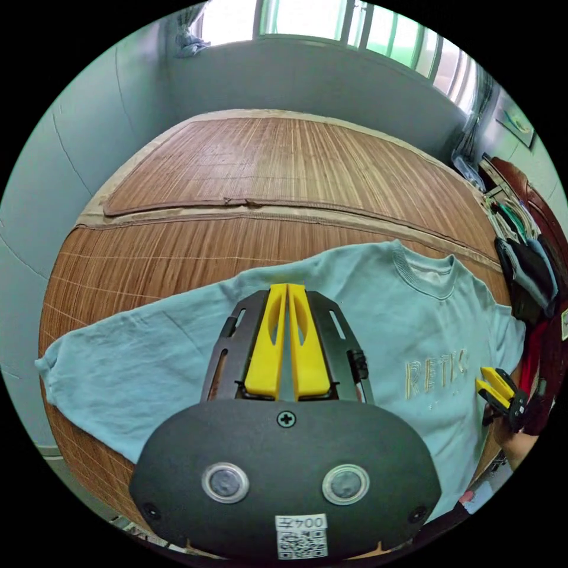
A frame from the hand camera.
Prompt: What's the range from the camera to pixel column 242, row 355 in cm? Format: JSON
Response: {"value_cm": 7.3}

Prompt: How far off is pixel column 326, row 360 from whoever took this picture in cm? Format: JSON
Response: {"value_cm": 7.2}

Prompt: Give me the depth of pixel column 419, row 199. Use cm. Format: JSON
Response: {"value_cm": 32.4}

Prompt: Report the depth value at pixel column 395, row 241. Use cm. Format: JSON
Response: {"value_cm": 21.9}

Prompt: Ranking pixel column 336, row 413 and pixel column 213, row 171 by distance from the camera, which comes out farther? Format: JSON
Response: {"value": "pixel column 213, row 171"}

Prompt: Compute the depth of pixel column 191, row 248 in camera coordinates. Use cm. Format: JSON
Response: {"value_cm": 21.4}

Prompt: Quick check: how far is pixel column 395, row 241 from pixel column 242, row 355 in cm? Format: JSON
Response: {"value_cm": 26.1}

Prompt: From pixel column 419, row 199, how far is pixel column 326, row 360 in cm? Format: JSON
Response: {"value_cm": 50.9}

